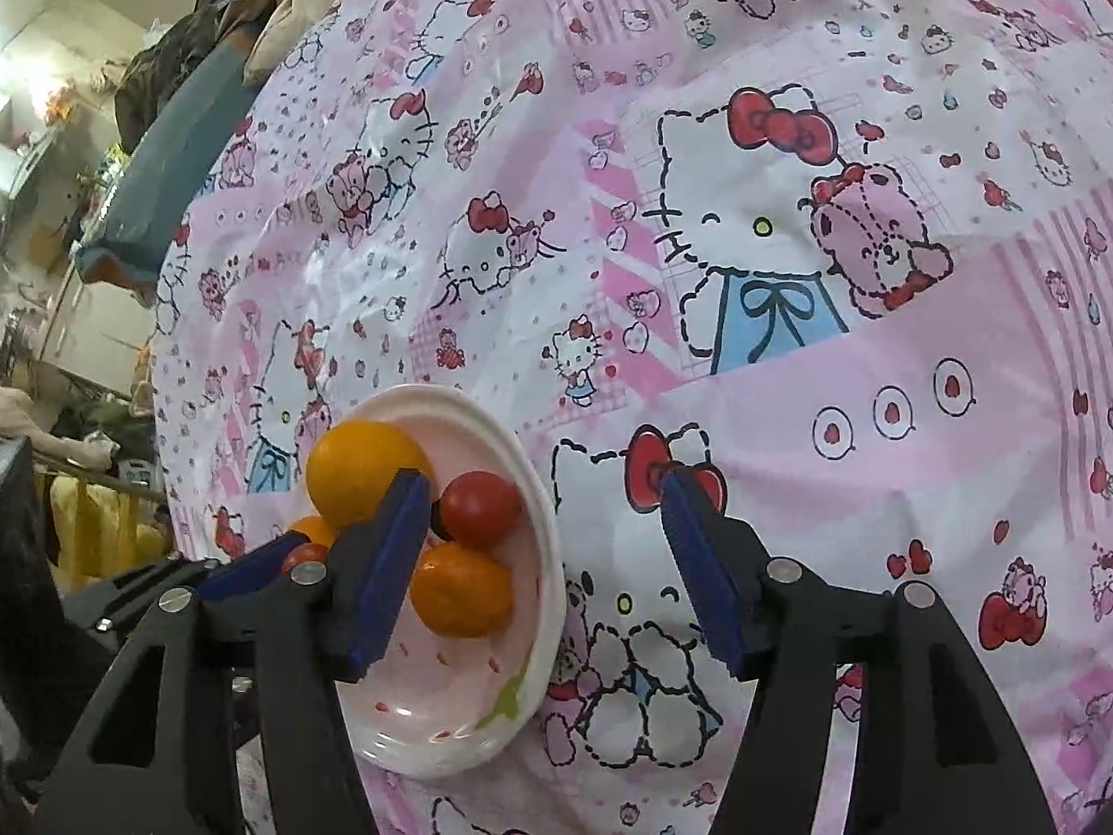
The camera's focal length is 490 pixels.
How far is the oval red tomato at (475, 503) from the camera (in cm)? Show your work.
Real size ≈ 3.1 cm
Opposite edges: (452, 480), (506, 534)
Size in the image = sqrt((506 - 452)^2 + (534 - 480)^2) = 76 px
Depth = focal length * real size / size in the image = 490 * 3.1 / 76 = 20.0 cm
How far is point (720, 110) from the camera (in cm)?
20.0
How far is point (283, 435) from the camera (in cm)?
31.0
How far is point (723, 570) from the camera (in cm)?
7.9
